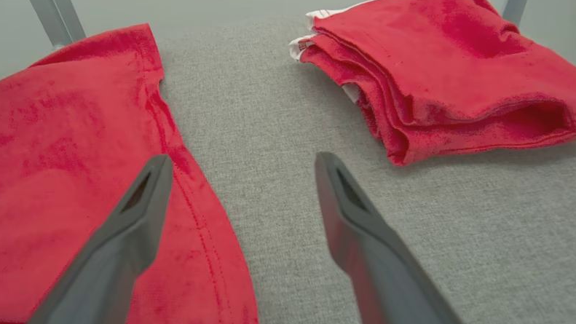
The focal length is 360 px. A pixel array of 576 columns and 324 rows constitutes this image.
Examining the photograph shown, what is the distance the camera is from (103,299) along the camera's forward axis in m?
0.063

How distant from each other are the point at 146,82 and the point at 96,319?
0.247 meters

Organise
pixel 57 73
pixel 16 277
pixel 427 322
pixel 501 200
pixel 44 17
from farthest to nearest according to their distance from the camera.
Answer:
1. pixel 44 17
2. pixel 57 73
3. pixel 501 200
4. pixel 16 277
5. pixel 427 322

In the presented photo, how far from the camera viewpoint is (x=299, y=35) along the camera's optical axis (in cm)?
36.3

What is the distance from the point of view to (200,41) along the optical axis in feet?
1.187

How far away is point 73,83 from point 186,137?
10.7cm

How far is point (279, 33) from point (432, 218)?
0.794ft

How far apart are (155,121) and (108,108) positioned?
0.118 feet

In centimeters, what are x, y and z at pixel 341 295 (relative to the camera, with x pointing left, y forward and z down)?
(-2.4, 17.7, 6.2)

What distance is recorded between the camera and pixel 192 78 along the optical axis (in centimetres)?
30.0

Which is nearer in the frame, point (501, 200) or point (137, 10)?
point (501, 200)

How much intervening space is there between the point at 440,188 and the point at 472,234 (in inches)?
1.17

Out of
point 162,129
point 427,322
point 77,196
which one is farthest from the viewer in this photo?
point 162,129

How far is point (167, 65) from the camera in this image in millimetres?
319

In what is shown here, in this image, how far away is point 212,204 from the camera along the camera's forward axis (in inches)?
7.95

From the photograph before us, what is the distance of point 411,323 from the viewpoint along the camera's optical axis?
0.068 meters

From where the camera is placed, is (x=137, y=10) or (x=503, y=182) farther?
(x=137, y=10)

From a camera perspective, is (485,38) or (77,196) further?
(485,38)

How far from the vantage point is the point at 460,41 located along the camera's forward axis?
0.917 ft

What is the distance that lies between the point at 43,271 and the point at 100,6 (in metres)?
0.653

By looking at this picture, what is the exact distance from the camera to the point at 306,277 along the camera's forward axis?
7.18 inches

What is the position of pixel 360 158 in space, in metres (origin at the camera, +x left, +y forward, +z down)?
(-0.044, 0.234, -0.002)

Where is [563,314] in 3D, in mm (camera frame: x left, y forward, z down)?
(-119, 177, 66)
